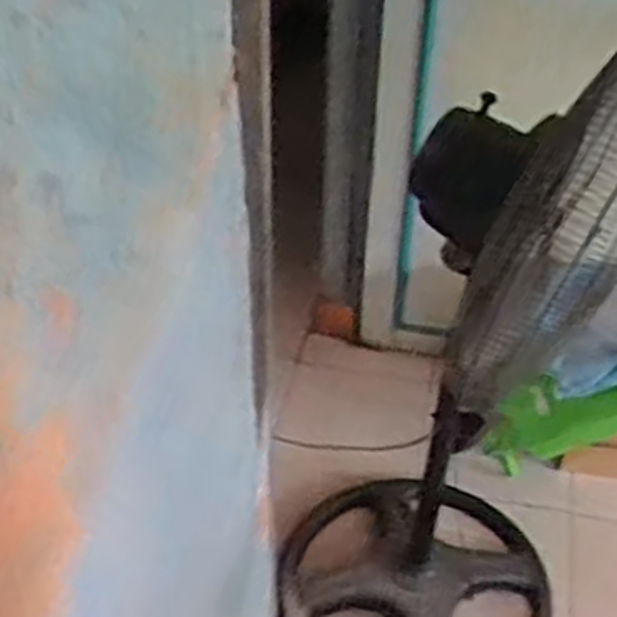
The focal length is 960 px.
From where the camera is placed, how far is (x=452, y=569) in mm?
1672

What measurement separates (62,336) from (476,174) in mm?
694

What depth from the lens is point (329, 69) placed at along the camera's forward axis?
1.869m

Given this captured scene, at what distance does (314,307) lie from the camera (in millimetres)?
2448

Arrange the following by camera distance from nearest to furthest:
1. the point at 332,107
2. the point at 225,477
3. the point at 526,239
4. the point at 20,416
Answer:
the point at 20,416, the point at 526,239, the point at 225,477, the point at 332,107

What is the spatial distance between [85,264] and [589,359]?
1373 millimetres

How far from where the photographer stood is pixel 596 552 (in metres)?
1.765

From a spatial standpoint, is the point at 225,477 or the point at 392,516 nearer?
the point at 225,477

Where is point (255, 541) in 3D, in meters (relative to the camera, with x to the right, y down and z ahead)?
(-0.081, 0.358, 1.470)

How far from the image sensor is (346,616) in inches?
62.65

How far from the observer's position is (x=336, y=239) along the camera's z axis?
2318 mm

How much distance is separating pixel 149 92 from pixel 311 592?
1130 millimetres

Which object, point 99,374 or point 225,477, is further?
point 225,477

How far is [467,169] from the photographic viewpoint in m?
1.130

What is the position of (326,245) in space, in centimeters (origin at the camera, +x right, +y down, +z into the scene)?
(4.2, -15.0, 233.5)

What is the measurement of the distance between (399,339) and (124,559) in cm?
104.2

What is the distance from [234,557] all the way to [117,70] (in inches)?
40.72

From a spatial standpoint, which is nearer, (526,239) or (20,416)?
(20,416)

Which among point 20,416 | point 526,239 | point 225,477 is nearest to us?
point 20,416

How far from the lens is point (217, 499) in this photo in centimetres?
142.3

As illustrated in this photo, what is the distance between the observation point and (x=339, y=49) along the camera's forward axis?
1.829 m

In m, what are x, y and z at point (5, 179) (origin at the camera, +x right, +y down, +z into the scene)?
(-0.141, -0.060, 0.454)

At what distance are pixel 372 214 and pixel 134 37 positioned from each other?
1.633 meters
